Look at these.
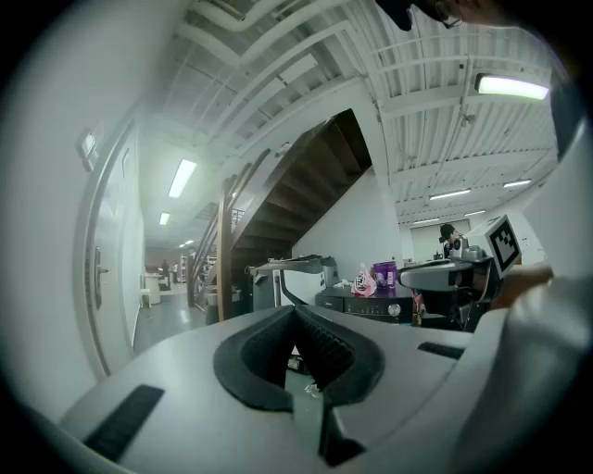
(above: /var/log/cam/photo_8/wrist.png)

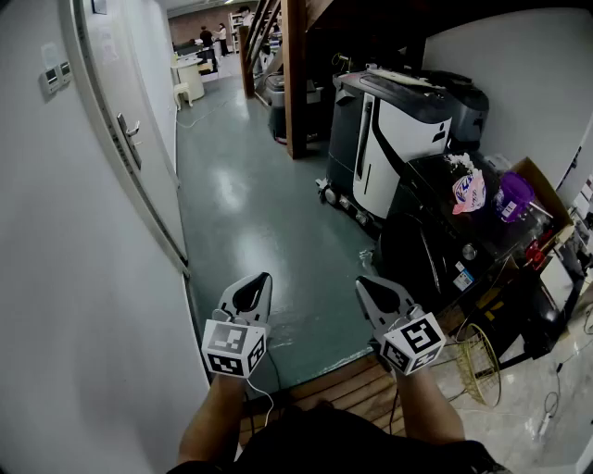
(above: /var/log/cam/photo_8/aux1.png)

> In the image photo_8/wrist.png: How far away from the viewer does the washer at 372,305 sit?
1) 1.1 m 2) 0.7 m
2
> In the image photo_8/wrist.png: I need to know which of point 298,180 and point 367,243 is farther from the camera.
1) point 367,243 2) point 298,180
1
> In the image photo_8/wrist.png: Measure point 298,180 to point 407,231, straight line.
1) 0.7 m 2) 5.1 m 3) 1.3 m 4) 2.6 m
2
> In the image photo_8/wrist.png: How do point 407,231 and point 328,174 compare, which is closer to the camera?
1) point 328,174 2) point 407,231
1
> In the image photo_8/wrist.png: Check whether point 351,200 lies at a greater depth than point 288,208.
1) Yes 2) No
1
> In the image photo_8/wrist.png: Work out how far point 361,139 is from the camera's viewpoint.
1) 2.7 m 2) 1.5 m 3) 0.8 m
2
